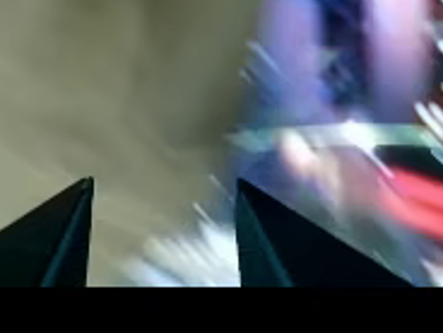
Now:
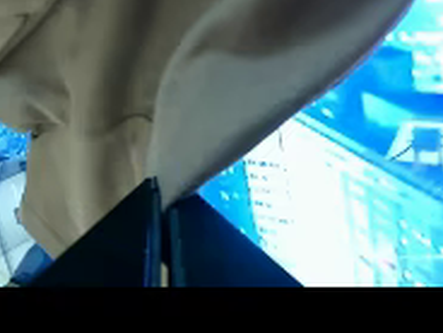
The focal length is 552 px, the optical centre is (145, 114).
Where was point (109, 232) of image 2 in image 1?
on the gripper
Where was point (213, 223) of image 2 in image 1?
on the gripper
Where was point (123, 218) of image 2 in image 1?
on the gripper
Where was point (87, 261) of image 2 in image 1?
on the gripper
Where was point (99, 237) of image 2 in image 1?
on the gripper
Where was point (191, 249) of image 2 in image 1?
on the gripper
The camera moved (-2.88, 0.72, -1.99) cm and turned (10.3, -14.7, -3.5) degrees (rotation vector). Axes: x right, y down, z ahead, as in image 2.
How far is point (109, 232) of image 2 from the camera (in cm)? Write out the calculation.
Match in image 1: it moves with the camera, so can't triangulate
Estimated depth ≈ 12.4 cm
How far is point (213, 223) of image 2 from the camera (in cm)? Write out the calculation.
Match in image 1: it moves with the camera, so can't triangulate
Estimated depth ≈ 13.1 cm
